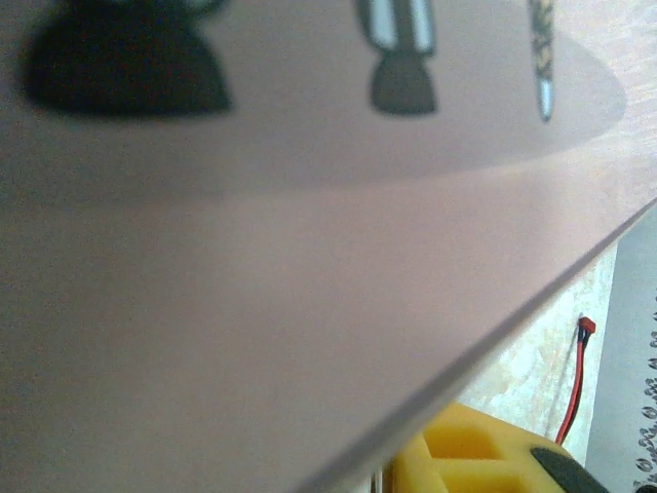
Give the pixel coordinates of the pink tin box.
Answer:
(308, 257)

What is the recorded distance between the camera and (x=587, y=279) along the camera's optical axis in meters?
0.400

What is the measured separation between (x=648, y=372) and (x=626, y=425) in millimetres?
71

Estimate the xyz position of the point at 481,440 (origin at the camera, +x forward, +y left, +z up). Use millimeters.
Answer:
(65, -26, -31)

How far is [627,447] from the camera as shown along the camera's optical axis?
18.88 inches

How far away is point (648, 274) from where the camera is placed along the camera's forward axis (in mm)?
527

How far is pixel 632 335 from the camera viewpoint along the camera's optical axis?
0.514m

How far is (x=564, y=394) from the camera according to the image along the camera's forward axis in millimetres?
357

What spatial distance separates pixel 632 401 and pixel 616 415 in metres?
0.026

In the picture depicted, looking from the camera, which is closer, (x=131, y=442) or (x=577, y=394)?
(x=131, y=442)

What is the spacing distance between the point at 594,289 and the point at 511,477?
1.484ft

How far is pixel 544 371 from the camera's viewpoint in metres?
0.317

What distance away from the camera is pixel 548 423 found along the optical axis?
0.334 m

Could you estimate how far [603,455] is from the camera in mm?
490

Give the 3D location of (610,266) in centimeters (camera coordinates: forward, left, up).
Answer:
(47.5, -34.4, -2.0)
